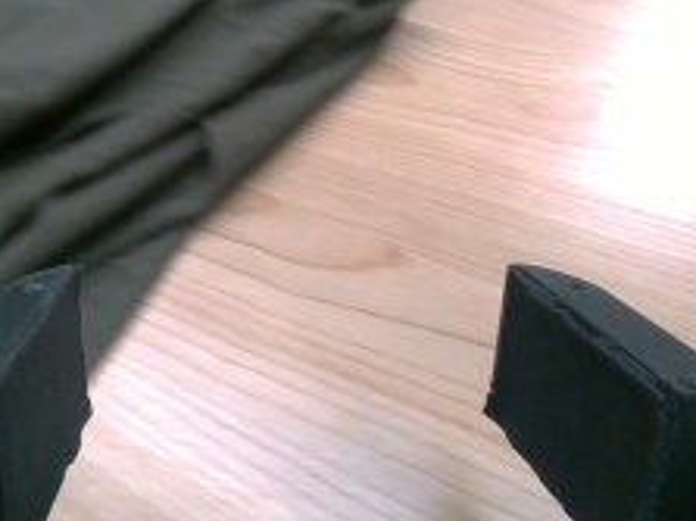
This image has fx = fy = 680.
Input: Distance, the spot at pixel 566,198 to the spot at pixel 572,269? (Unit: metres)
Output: 0.021
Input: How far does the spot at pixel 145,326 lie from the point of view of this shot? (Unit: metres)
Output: 0.149
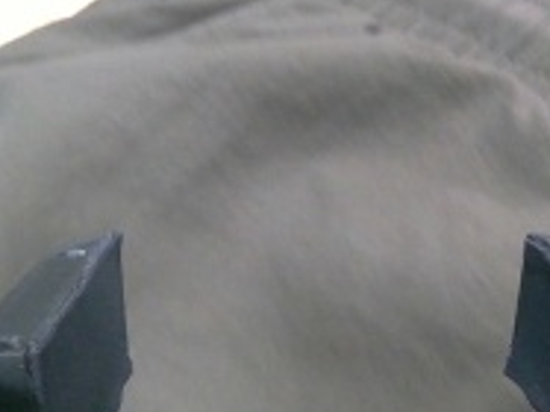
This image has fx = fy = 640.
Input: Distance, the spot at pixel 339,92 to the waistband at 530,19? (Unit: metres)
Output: 0.063
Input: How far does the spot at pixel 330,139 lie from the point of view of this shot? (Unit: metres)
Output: 0.176
